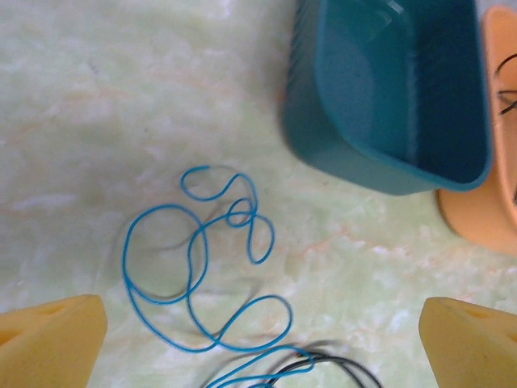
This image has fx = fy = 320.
Prompt: What's the along-axis gap between the gripper tips and the dark teal plastic tub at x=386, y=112 (centimeters)?
Response: Approx. 22.7 centimeters

Prompt: I need the approach-axis distance from the fingertips to the orange tray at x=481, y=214. (Unit: centimeters)
Response: Approx. 15.1 centimeters

Prompt: What is the lateral distance, with direction, from the gripper tips to the orange tray (centimeters)?
Response: 17.9 centimeters to the right

